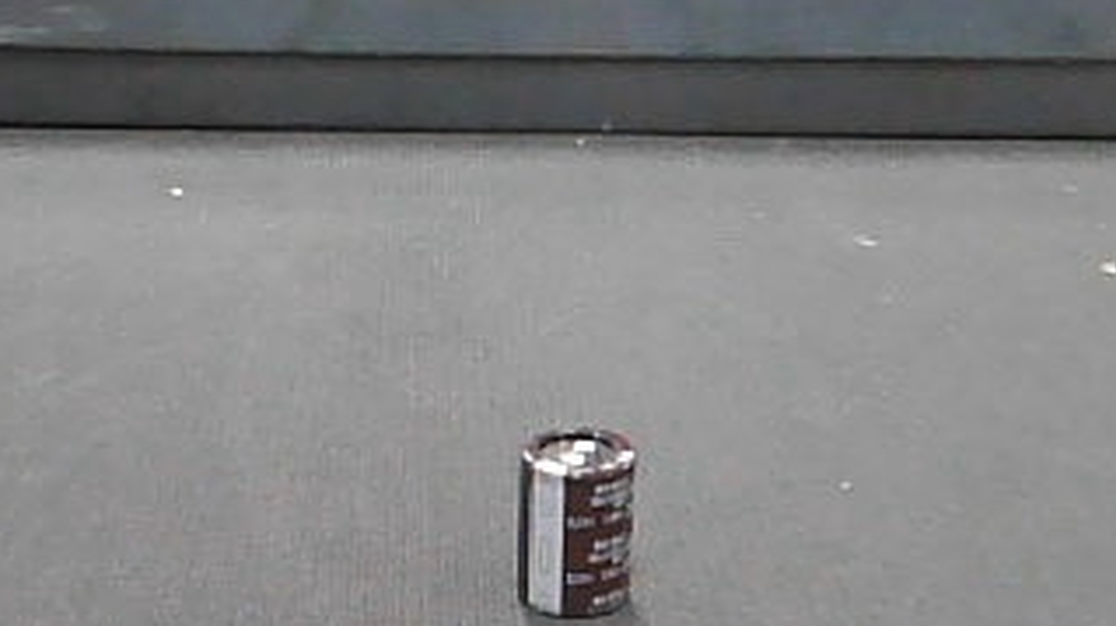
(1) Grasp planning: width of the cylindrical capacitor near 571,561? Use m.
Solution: 0.028 m.
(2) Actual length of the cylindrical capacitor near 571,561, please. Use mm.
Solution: 47 mm.
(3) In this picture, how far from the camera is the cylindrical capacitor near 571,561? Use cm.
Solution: 43.5 cm.
